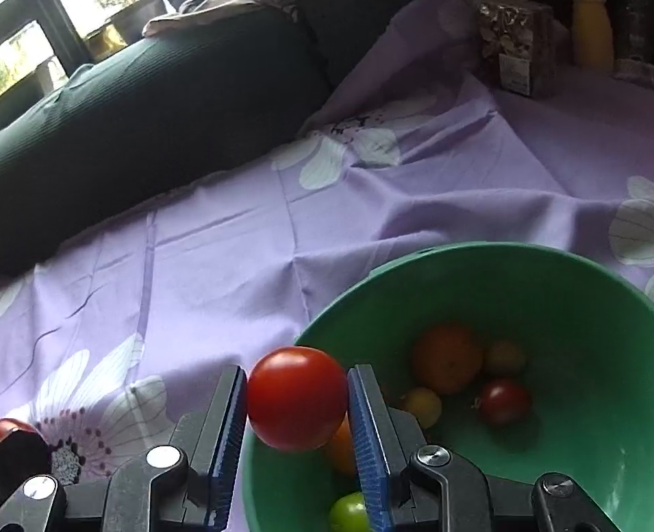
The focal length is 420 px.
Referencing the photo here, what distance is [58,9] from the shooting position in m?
0.84

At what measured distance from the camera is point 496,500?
0.229ft

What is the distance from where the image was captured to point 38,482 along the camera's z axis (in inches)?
2.37

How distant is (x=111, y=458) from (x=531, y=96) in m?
0.58

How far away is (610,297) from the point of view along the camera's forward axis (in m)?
0.17

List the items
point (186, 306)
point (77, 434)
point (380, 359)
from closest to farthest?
point (380, 359)
point (77, 434)
point (186, 306)

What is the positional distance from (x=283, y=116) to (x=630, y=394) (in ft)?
1.70

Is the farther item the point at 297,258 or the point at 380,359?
the point at 297,258

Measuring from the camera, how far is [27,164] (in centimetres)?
52.5

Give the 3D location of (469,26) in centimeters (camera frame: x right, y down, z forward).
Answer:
(19.2, -31.3, 47.1)

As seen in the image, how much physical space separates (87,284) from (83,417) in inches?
8.81

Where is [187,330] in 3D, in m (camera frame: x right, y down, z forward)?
(-0.116, 0.054, 0.335)

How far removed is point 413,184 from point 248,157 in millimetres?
273

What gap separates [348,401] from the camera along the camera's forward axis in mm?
115

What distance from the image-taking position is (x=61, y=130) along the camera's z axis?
0.52 m

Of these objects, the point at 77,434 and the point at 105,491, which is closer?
the point at 105,491

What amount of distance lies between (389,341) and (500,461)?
9.5 cm

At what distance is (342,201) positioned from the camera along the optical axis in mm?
403

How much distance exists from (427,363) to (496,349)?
0.137 feet

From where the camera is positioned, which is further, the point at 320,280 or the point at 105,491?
the point at 320,280

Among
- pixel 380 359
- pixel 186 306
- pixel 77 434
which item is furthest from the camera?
pixel 186 306

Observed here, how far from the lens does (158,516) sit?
6.1cm

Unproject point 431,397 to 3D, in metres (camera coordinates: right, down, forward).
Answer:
(0.059, 0.073, 0.224)
